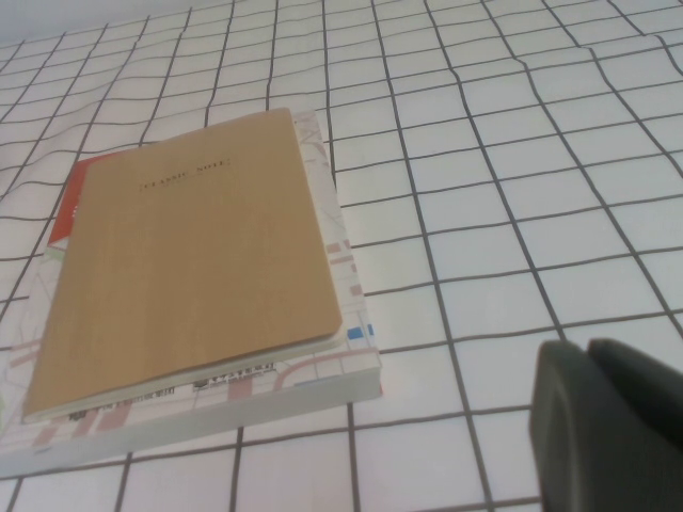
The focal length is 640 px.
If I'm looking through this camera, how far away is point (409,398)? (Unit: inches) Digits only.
10.6

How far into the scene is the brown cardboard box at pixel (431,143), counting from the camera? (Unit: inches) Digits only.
brown cardboard box not visible

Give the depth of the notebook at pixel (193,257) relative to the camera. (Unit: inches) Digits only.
13.0

